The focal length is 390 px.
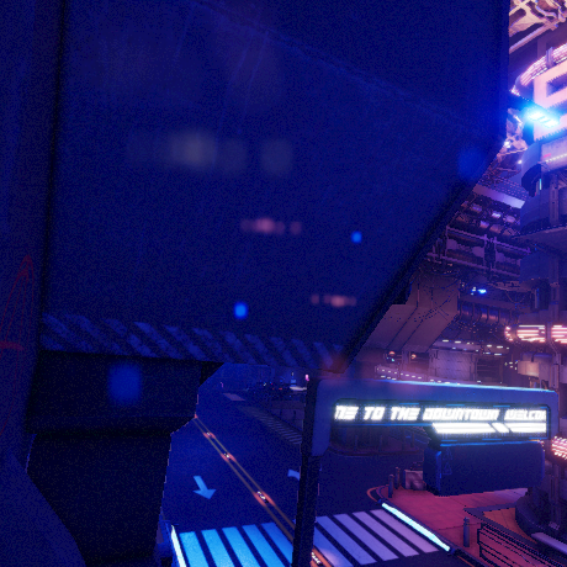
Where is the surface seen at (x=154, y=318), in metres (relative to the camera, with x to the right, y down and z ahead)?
(-1.85, 0.49, 5.87)

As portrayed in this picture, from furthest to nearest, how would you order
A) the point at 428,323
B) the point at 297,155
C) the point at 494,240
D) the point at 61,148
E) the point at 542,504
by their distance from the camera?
the point at 428,323, the point at 494,240, the point at 542,504, the point at 297,155, the point at 61,148

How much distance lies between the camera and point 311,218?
207 inches

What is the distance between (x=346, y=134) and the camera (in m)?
4.57

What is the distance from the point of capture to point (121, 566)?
649 centimetres

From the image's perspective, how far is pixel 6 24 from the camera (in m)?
2.59

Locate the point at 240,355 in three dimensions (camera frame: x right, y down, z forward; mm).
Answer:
(-704, 1208, 6821)

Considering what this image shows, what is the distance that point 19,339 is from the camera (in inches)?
168

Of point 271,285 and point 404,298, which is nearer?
point 271,285

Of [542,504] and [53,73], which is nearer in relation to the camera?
[53,73]

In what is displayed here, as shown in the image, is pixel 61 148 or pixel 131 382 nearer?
pixel 61 148

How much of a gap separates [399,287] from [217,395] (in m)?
44.4

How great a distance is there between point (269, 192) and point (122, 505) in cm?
552

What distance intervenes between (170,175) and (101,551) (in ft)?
19.4

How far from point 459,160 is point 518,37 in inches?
3657

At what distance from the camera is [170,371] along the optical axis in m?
6.63

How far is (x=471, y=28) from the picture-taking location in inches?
195

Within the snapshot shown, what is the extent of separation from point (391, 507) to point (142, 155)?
20816 millimetres

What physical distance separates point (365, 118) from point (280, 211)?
5.00 feet

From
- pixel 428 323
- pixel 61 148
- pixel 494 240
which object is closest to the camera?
pixel 61 148

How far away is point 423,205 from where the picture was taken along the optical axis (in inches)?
216

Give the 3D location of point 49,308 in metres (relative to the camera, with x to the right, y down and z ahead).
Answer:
(-3.04, 0.31, 5.39)

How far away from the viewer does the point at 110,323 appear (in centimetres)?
577
